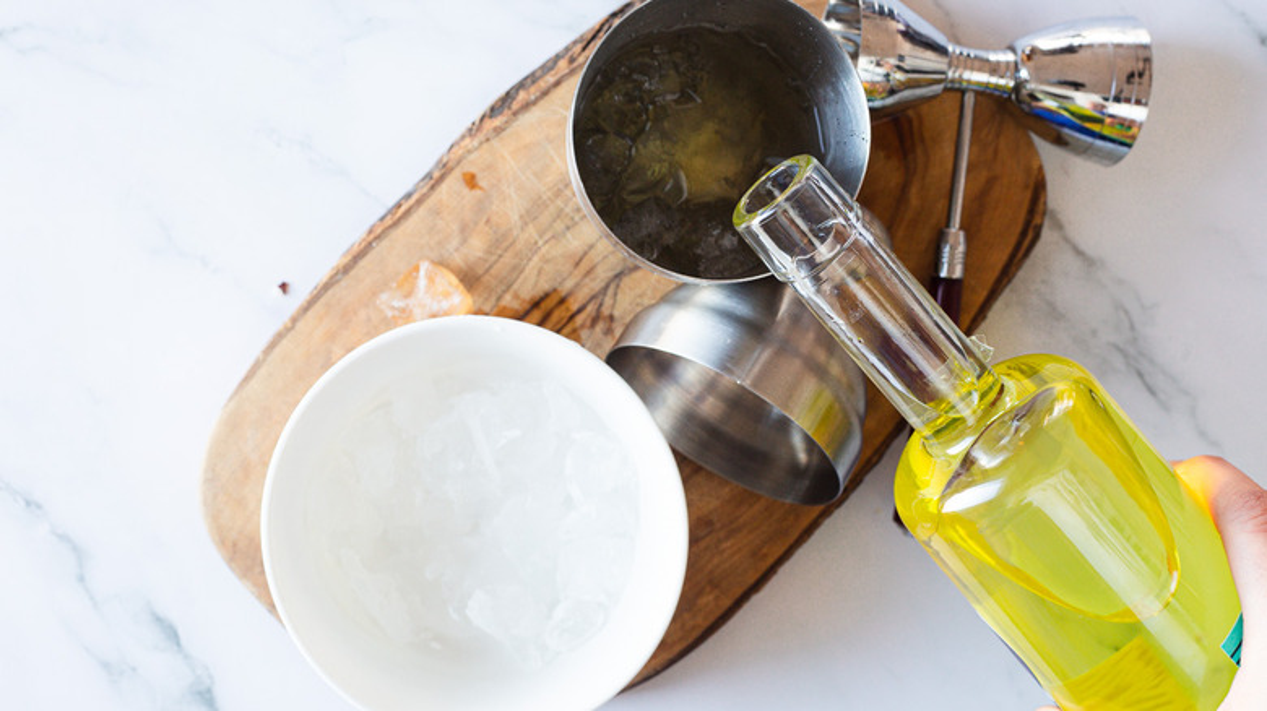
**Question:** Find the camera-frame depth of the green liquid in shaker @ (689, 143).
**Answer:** 43 cm

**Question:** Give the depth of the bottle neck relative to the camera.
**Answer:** 34 cm

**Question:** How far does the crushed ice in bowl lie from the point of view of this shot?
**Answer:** 44 cm

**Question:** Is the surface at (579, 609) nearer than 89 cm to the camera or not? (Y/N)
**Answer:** Y

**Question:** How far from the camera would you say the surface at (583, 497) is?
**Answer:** 43 cm

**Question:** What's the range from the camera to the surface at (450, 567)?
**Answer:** 44 cm

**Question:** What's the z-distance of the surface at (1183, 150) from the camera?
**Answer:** 48 cm

